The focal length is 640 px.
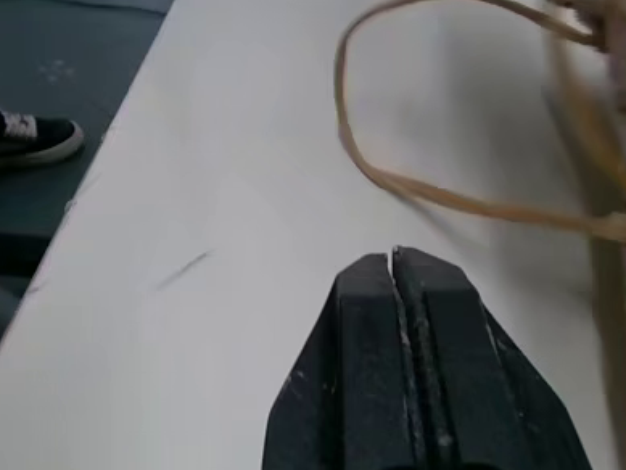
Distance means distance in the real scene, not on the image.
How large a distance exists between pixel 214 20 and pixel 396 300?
0.245 metres

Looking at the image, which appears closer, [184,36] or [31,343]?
[31,343]

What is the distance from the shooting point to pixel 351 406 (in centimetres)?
6.3

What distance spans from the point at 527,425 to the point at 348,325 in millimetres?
22

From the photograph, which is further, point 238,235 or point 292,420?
point 238,235

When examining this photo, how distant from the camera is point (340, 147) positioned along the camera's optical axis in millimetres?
238

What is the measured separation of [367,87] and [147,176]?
9.7cm

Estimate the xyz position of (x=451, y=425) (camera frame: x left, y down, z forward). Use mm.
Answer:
(-13, 18, 61)

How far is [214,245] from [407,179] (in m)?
0.072

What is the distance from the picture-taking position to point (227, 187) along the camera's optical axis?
0.224 metres

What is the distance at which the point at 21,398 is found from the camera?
174mm

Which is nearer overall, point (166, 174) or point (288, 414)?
point (288, 414)

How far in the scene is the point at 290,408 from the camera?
0.222ft

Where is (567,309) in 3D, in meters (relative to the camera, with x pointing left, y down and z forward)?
(-0.079, 0.023, 0.196)

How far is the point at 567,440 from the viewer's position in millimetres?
63

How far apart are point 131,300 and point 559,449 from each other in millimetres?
154

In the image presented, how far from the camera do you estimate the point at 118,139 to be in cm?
23.9

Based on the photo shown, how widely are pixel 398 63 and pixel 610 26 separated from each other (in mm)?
94

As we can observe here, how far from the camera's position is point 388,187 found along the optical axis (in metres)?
0.226

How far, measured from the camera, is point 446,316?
7.2cm

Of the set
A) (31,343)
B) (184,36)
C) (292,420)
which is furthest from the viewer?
(184,36)

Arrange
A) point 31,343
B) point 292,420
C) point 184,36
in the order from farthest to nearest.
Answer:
point 184,36 > point 31,343 > point 292,420

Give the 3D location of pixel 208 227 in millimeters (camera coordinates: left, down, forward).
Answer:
(35, -3, 213)
